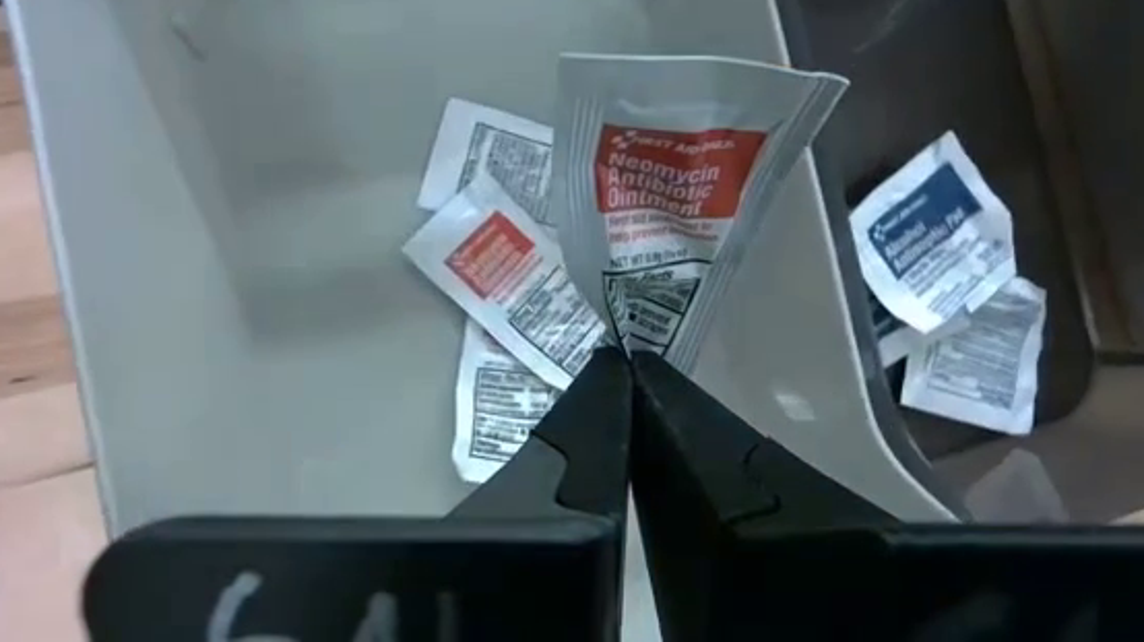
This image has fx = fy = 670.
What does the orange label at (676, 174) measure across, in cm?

It measures about 1.3 cm.

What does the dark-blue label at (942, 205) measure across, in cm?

It measures about 1.8 cm.

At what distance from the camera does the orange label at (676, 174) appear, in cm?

It's 10.3 cm away.

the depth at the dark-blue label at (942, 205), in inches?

Approximately 8.2 in.

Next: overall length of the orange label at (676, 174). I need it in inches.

That's around 0.9 in.

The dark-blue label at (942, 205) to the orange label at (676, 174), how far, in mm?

About 144 mm.

